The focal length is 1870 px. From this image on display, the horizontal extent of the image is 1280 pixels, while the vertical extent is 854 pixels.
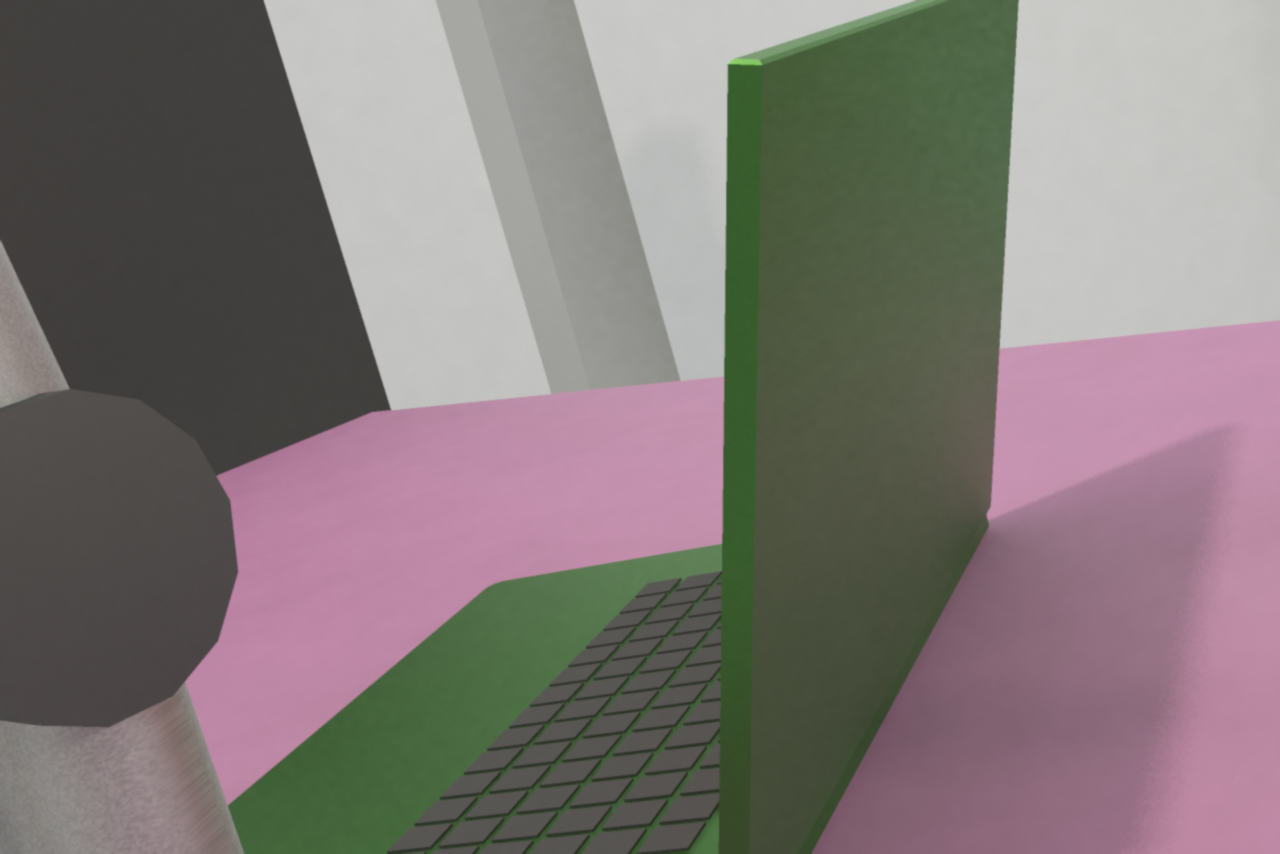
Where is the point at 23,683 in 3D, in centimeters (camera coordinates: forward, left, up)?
(38.2, 12.6, -5.2)

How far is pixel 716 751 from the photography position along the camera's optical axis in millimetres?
596

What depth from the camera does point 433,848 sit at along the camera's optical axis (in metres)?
0.58

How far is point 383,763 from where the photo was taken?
0.68 m

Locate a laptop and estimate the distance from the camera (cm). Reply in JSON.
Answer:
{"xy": [808, 513], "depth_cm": 49.2}

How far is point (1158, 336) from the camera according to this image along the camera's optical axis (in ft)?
3.50

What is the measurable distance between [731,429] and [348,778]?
0.29 metres

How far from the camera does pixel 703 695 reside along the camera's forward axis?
65.4cm

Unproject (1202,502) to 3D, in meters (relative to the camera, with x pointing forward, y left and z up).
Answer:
(0.748, -0.225, -0.030)

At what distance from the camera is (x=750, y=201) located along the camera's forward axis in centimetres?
42.2

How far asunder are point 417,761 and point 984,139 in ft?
1.01

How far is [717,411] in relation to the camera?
1.21 m

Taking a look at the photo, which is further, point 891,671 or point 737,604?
point 891,671

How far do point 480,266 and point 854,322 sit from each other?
3.10 m

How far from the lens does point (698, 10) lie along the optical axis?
11.056 ft

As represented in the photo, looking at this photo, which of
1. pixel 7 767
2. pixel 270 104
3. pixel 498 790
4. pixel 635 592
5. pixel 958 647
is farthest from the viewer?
pixel 270 104

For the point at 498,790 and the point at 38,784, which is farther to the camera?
the point at 498,790

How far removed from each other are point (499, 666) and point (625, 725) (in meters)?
0.12
